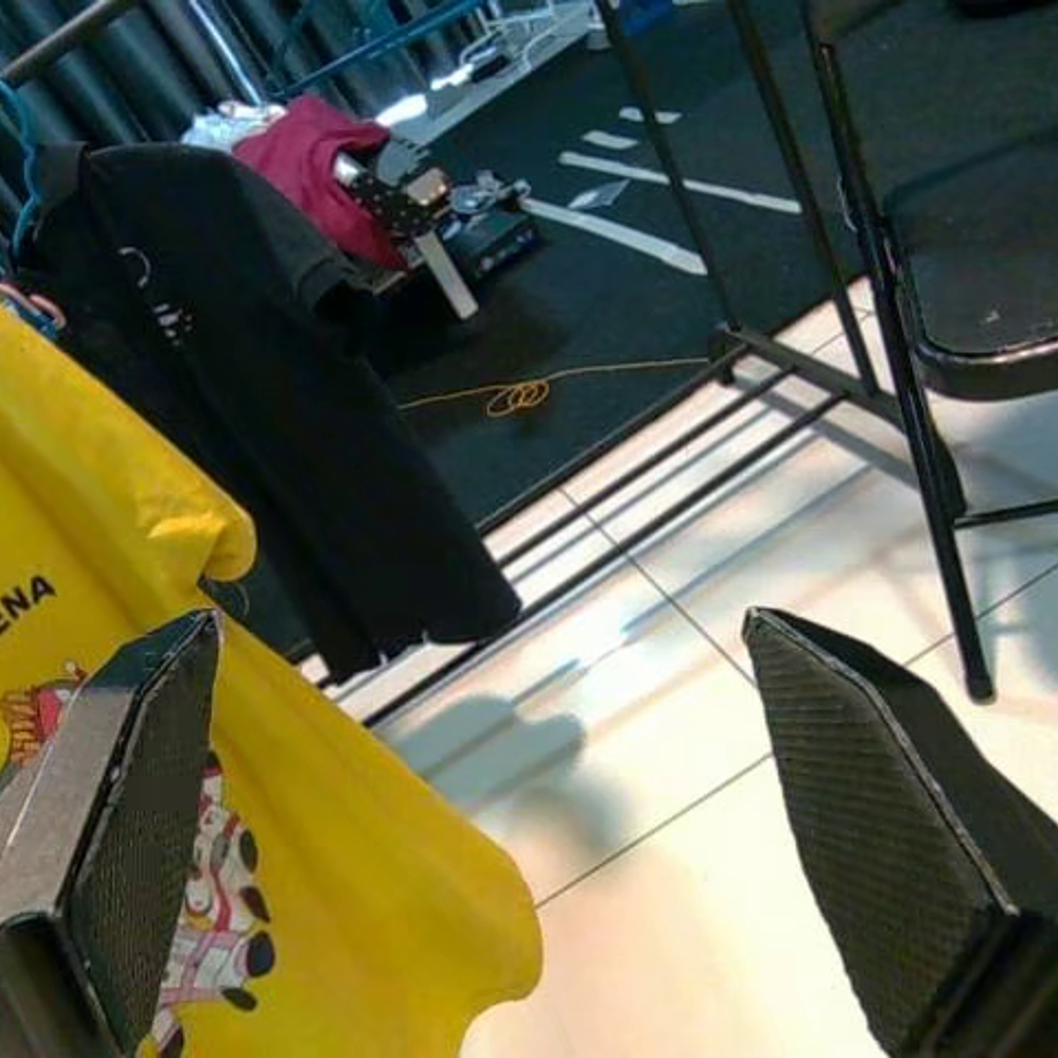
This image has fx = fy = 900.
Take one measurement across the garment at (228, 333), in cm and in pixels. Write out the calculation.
Physical size: about 62.5 cm
Edges: (75, 148), (481, 638)
Apparent size = sqrt((481 - 75)^2 + (638 - 148)^2) = 636 px
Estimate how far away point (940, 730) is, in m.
0.084
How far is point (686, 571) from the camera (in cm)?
124.1
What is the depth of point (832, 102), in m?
0.834
